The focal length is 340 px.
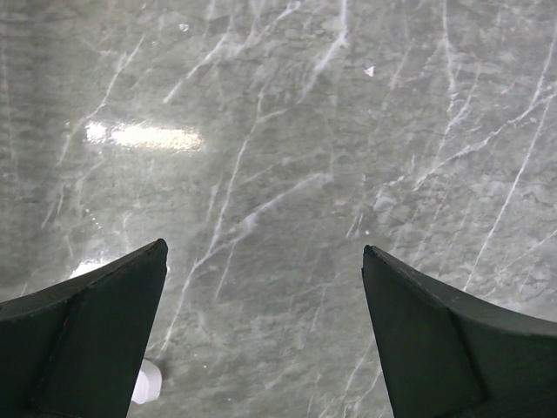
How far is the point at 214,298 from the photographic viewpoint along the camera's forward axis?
1.067ft

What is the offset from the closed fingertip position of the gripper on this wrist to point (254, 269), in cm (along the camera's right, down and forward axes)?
(-1.6, 3.9, 18.1)

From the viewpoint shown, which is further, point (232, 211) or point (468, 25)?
point (468, 25)

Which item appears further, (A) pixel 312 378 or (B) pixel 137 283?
(A) pixel 312 378

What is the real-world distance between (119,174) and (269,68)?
0.539 ft

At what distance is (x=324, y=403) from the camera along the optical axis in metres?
0.362

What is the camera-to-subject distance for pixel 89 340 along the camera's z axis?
0.292ft

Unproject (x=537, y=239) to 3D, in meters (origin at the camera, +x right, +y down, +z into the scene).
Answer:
(0.305, 0.033, 0.394)

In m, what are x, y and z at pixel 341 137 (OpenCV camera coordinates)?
(0.063, -0.072, 0.333)

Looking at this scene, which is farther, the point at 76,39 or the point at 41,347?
the point at 76,39

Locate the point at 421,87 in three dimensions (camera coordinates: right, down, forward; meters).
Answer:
(0.147, -0.126, 0.344)

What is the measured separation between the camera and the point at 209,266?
1.052ft

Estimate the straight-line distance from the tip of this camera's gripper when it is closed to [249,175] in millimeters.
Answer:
178

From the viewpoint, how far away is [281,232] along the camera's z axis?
0.331 m

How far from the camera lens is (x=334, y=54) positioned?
322 millimetres

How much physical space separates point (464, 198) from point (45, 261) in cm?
41.5

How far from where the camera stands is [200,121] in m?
0.305

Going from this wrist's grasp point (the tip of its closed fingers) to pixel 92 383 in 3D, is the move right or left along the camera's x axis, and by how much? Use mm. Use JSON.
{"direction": "left", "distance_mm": 44}

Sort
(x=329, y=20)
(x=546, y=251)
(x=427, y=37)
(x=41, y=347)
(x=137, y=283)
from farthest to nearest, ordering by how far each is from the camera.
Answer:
(x=546, y=251), (x=427, y=37), (x=329, y=20), (x=137, y=283), (x=41, y=347)

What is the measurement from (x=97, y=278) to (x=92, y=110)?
0.779 feet

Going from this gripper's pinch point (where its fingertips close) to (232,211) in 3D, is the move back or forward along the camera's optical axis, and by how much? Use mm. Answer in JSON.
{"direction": "forward", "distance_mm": 170}

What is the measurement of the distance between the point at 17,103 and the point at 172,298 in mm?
208

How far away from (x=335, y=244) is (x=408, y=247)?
0.083 m

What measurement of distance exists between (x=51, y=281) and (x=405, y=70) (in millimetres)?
385

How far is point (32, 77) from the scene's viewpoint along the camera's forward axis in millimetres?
274

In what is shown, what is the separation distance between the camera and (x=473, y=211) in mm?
373

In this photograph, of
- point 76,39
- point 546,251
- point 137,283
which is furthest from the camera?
point 546,251
